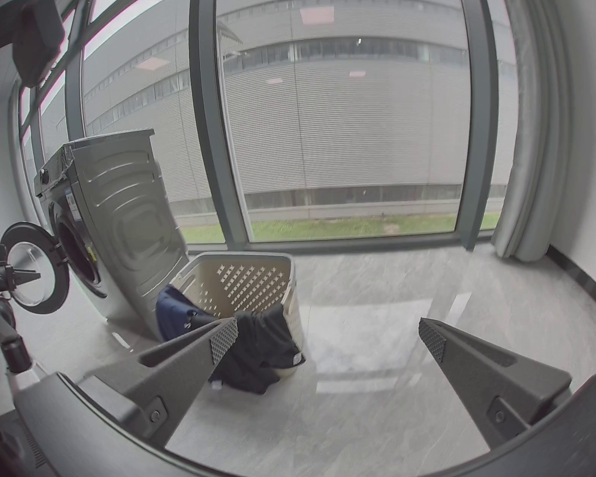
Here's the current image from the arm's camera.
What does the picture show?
A gripper's two jaws reach into view near a beige basket with dark clothes hanging over its side, next to a grey front-loading washing machine.
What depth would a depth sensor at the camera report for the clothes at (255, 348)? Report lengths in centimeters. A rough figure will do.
I'd estimate 41 cm.
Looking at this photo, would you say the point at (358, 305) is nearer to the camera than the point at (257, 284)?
No.
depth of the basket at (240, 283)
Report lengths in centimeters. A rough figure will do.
It's 72 cm away.
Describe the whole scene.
A room with a shiny grey marble-look floor has tall windows looking out on a large building and a strip of grass. A grey front-loading machine with its round door open stands on the left, beside a beige basket with dark clothes draped over it. Two dark gripper jaws extend in from the bottom, and a grey curtain hangs on the right.
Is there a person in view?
No, nobody is visible.
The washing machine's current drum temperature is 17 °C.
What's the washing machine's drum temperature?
The drum temperature is 17 °C.
